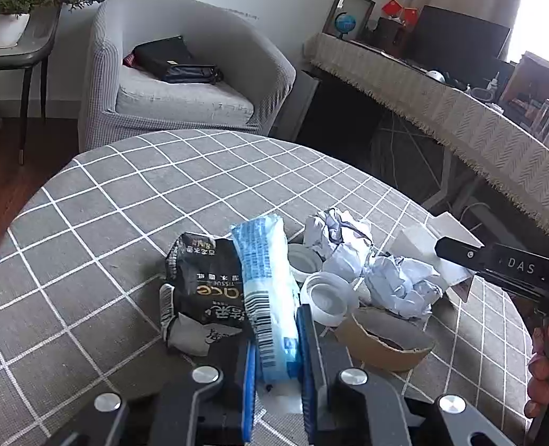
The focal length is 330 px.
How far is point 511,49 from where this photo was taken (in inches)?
38.35

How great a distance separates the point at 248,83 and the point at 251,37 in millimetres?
211

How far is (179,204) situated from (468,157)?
2.881 feet

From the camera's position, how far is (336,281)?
222mm

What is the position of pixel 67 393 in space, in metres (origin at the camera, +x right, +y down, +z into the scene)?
(-0.093, 0.075, 0.109)

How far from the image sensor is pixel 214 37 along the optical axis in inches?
47.58

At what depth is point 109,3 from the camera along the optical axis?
842 mm

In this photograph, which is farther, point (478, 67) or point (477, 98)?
point (478, 67)

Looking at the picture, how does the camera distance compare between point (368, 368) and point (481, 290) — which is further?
point (481, 290)

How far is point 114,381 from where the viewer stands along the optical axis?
0.408 feet

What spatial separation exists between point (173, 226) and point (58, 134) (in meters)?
1.383

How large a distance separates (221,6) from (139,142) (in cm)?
137.9

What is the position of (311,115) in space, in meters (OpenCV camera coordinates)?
(0.181, -0.531, 1.538)

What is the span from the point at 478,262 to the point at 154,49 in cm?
131.1

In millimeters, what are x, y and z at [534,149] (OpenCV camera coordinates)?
(672, -195, 625)

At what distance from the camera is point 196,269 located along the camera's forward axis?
7.09 inches

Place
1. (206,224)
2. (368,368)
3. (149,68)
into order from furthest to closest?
1. (149,68)
2. (206,224)
3. (368,368)

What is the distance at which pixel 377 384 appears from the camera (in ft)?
0.240

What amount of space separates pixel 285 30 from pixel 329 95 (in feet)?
1.404

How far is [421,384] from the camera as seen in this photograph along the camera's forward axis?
0.179 m

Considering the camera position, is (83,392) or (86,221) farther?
(86,221)

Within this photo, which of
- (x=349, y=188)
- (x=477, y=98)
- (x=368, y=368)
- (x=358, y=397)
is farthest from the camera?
(x=477, y=98)

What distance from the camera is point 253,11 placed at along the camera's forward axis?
1350 millimetres
